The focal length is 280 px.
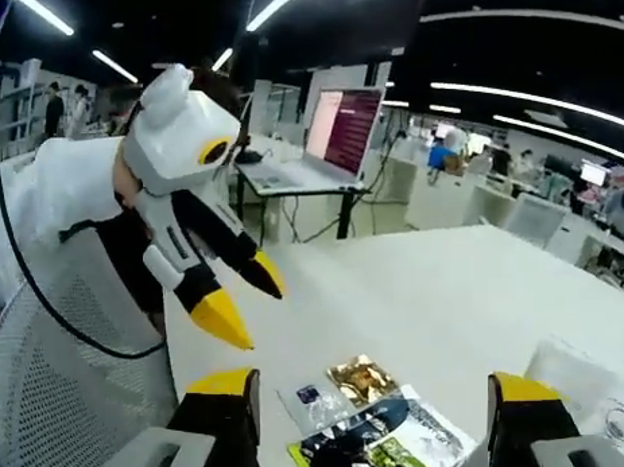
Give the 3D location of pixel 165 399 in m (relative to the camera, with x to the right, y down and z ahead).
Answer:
(-0.174, 0.174, 0.245)

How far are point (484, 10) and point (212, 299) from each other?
349.8 cm

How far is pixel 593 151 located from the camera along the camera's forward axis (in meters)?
2.912

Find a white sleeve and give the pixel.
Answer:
(62,190)

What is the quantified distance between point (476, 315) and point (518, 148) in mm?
5440

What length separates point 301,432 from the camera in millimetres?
231

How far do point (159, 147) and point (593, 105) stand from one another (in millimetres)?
5143

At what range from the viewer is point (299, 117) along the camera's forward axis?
4739mm

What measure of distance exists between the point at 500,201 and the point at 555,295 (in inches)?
81.04

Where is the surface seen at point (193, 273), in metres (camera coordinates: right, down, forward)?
(-0.082, 0.026, 0.182)

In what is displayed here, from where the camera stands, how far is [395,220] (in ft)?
10.699

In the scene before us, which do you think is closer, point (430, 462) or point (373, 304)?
point (430, 462)

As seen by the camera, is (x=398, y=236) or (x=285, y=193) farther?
(x=398, y=236)

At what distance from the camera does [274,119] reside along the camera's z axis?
15.628 feet

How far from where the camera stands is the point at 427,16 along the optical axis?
258.2 centimetres

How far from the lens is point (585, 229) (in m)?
1.523

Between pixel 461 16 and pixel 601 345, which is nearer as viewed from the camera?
pixel 601 345

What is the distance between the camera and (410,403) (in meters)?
0.262
